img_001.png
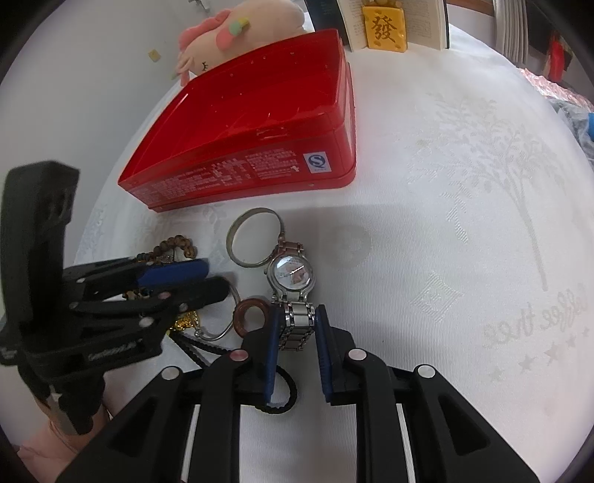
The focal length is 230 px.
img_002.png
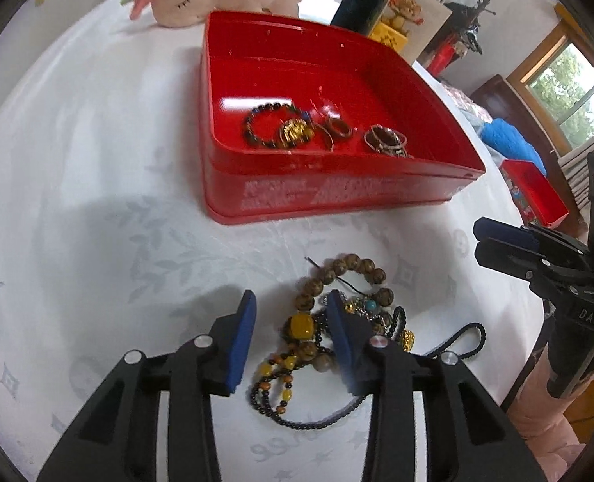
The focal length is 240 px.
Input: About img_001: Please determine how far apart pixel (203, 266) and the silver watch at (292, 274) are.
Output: 8.1 centimetres
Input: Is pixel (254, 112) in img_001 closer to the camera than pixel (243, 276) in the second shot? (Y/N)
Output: N
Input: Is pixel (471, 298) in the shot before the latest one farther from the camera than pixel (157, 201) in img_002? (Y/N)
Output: N
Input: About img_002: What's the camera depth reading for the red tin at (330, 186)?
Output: 13.3 centimetres
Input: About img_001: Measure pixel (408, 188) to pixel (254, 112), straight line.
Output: 22.3 centimetres
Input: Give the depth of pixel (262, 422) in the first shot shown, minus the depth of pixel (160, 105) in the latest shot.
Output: -4.7 centimetres
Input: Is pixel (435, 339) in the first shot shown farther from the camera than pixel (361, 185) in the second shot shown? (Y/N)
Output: N
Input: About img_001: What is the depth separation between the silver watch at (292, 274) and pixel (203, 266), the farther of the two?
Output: 3.6 centimetres
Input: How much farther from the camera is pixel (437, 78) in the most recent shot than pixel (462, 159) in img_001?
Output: 160.5 centimetres
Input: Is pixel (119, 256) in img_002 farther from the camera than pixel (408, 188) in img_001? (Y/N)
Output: N
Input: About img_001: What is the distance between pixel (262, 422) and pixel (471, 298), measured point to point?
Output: 15.2 centimetres
